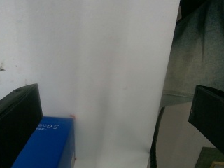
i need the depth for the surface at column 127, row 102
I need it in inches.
10.0

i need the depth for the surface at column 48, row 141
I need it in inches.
8.0

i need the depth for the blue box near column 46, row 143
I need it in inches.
7.8

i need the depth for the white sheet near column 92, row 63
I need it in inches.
9.0

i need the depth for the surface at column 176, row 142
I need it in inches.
42.3

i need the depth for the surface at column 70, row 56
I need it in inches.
8.8

